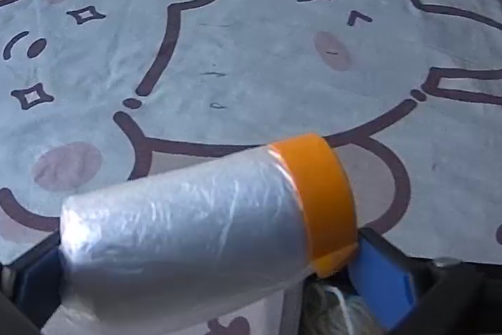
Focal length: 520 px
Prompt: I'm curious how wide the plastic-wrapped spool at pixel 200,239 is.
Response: roughly 3.8 cm

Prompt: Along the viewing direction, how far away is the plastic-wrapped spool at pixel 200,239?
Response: The depth is 11.7 cm.

